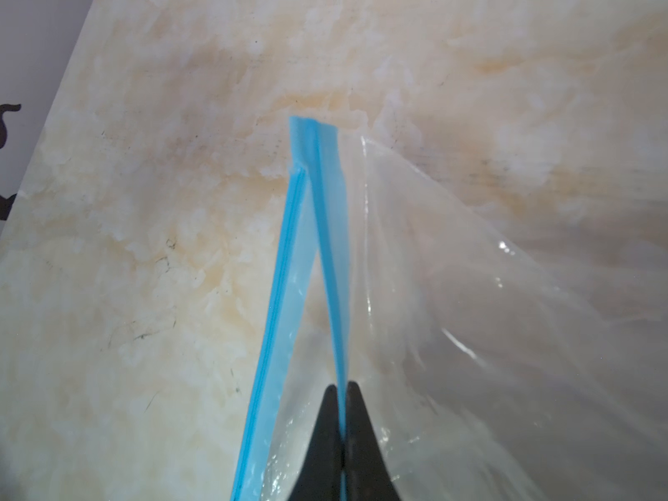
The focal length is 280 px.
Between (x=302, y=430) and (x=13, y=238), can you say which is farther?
(x=13, y=238)

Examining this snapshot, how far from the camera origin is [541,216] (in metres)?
0.10

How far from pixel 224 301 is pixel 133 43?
0.903ft

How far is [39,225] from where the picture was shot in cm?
28.7

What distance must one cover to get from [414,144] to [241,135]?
0.12m

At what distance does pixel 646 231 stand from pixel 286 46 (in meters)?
0.20

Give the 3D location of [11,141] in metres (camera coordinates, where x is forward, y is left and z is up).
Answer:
(0.363, 0.410, 0.130)

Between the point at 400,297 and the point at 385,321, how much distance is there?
0.47 inches

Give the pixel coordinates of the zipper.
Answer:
[331,260]

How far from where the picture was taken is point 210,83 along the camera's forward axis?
8.16 inches

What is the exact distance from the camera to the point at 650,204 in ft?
0.30

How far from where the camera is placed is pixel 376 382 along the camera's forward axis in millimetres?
121

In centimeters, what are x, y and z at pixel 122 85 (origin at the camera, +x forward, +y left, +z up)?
(26.6, 20.0, 14.7)

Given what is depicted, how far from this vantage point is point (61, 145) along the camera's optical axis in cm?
30.1

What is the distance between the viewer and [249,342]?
15.3 cm

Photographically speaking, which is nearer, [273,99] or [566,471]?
[566,471]

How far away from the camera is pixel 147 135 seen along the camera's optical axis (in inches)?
9.13

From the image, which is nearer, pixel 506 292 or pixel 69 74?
pixel 506 292
